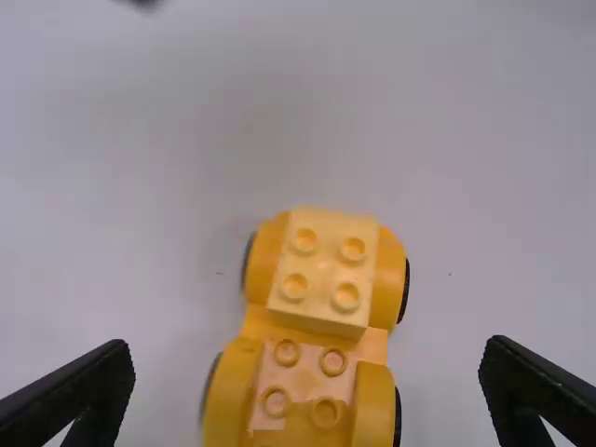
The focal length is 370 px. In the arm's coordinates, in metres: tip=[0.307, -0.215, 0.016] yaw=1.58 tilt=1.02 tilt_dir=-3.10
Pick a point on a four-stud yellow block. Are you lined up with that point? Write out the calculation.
Four-stud yellow block: at (321, 265)
Spot straight below the gripper: (311, 375)
Error right in the picture ≈ 0.004 m
Error up in the picture ≈ 0.033 m
Picture right, in the arm's axes = (cos(yaw), sin(yaw)) = (cos(1.58), sin(1.58)) = (-0.009, 1.000)
Picture up, in the arm's axes = (-sin(yaw), cos(yaw)) = (-1.000, -0.009)
Move = error right * picture right + error up * picture up = 0.004 * (-0.009, 1.000) + 0.033 * (-1.000, -0.009) = (-0.033, 0.004) m
Goal = tip + move = (0.307, -0.215) + (-0.033, 0.004) = (0.274, -0.211) m
Length of the move = sqrt((-0.033)^2 + 0.004^2) = 0.033 m
Lined up (within 0.02 m)? 0.033 >= 0.02, so no
